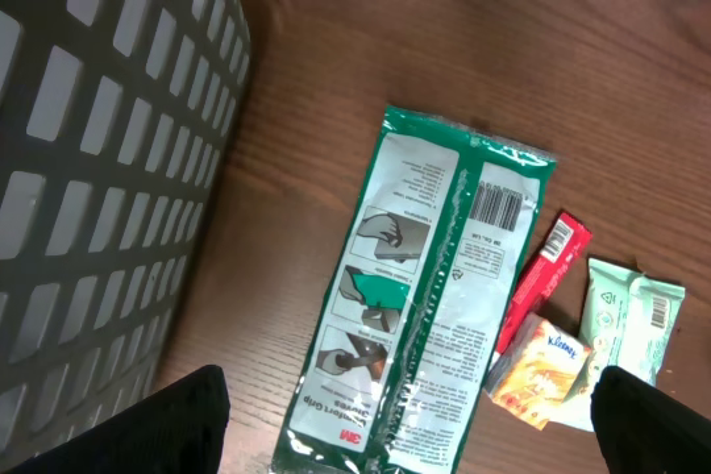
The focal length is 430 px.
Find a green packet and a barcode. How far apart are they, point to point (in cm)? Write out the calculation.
Green packet: at (450, 198), depth ≈ 32.6 cm
Barcode: at (498, 204), depth ≈ 32.8 cm
Offset in the image plane ≈ 3.7 cm
Depth offset = 32.8 − 32.6 = 0.2 cm
Total distance = √(offset in the image plane² + depth offset²) = √(3.7² + 0.2²) = 3.7 cm
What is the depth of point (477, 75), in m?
0.348
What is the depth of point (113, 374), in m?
0.220
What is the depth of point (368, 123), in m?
0.340
